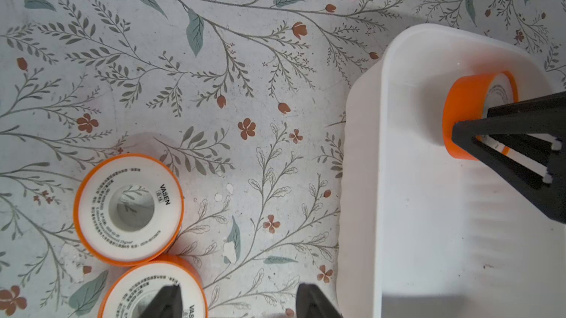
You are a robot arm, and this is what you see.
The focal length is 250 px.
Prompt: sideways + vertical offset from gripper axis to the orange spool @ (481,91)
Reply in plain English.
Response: Roughly 0.184 m right and 0.039 m up.

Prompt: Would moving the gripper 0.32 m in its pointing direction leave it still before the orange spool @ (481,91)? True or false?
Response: false

